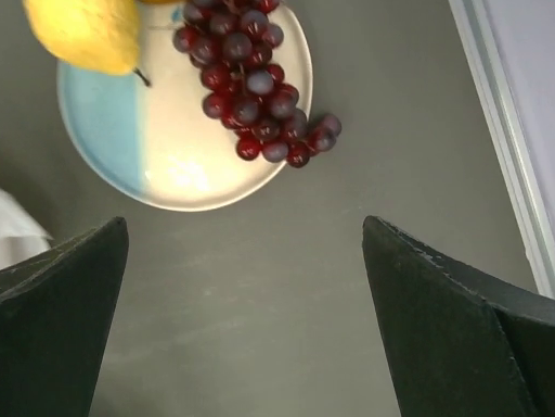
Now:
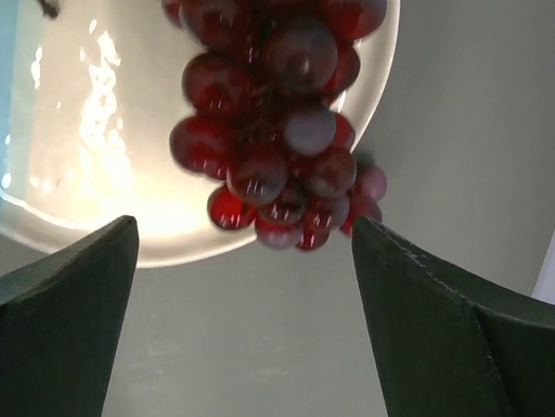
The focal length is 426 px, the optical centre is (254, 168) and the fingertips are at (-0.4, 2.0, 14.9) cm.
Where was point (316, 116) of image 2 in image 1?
[259, 72]
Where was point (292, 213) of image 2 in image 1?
[271, 131]
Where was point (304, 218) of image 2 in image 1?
[282, 136]
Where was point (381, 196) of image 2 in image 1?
[339, 129]
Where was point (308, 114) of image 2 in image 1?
[255, 73]
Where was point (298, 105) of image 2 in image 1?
[250, 71]
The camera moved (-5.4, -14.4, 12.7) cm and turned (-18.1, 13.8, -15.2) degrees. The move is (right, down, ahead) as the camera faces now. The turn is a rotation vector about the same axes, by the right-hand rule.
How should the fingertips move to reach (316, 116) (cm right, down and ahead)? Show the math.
Match in image 1: (259, 72)
Lens distortion: small
Without the rotation = (259, 72) rotated by (18.1, -13.8, 15.2) degrees = (198, -98)
Shift in y = -98 − 116 = -214 px
Pixels from centre = -98 − 168 = -266 px
Depth = (focal length × move down − pixels from centre × move ahead) ÷ shift = (426 × (-14.4) − (-266) × 12.7) ÷ (-214) = (-6134.4 − (-3378.2)) ÷ (-214) = -2756.2 ÷ (-214) = 12.9 cm
Right of the camera = (x − centre x) × depth ÷ focal length = (316 − 254) × 12.9 ÷ 426 = 1.9 cm
Down from the camera = (y − centre y) × depth ÷ focal length = (116 − 168) × 12.9 ÷ 426 = -1.6 cm
Offset = (right, down, depth) − fingertips = (1.9, -1.6, 12.9) − (-0.4, 2.0, 14.9) = (2.3, -3.6, -2.0) cm
Would closing now pinch that exact spot? no
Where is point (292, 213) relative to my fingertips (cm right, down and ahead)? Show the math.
Match in image 1: (271, 131)
Lens distortion: small
Without the rotation = (271, 131) rotated by (18.1, -13.8, 15.2) degrees = (194, -22)
Shift in y = -22 − 213 = -235 px
Pixels from centre = -22 − 168 = -190 px
Depth = (focal length × move down − pixels from centre × move ahead) ÷ shift = (426 × (-14.4) − (-190) × 12.7) ÷ (-235) = (-6134.4 − (-2413)) ÷ (-235) = -3721.4 ÷ (-235) = 15.8 cm
Right of the camera = (x − centre x) × depth ÷ focal length = (292 − 254) × 15.8 ÷ 426 = 1.4 cm
Down from the camera = (y − centre y) × depth ÷ focal length = (213 − 168) × 15.8 ÷ 426 = 1.7 cm
Offset = (right, down, depth) − fingertips = (1.4, 1.7, 15.8) − (-0.4, 2.0, 14.9) = (1.8, -0.3, 0.9) cm
Would closing now pinch that exact spot? maybe
